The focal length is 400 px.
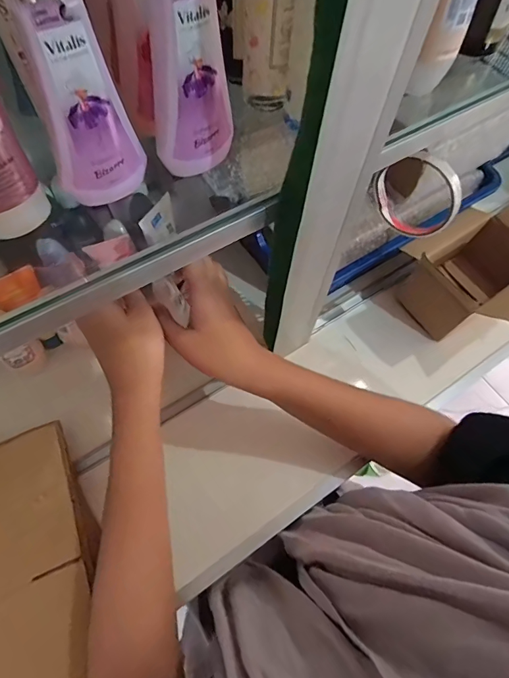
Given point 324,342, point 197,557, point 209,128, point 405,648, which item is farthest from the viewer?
point 324,342

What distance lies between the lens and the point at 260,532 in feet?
1.347

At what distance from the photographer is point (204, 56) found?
218 mm

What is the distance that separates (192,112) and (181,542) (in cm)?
37.2

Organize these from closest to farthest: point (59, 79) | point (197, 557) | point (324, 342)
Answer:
point (59, 79), point (197, 557), point (324, 342)

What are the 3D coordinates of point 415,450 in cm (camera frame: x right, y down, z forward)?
(14.9, 10.2, 38.5)

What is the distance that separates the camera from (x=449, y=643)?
19.9 cm

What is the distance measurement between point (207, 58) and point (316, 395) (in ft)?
0.881

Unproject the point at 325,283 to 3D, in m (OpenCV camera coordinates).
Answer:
(0.068, -0.054, 0.385)

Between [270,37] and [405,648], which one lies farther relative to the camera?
[270,37]

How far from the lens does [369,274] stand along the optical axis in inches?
20.68

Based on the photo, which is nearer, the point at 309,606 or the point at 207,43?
the point at 207,43

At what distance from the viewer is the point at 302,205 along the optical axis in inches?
10.08

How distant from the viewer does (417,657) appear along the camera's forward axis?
0.206m

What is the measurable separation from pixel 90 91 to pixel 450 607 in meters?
0.319

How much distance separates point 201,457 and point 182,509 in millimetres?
53

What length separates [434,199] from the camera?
19.47 inches

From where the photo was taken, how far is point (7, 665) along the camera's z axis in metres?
0.326

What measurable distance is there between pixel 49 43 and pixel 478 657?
336 millimetres

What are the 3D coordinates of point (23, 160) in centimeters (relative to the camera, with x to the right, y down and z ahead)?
(-14.0, -10.9, 23.3)

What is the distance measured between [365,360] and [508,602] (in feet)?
1.093

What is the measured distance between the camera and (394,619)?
22.8 cm

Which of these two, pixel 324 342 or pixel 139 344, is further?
pixel 324 342
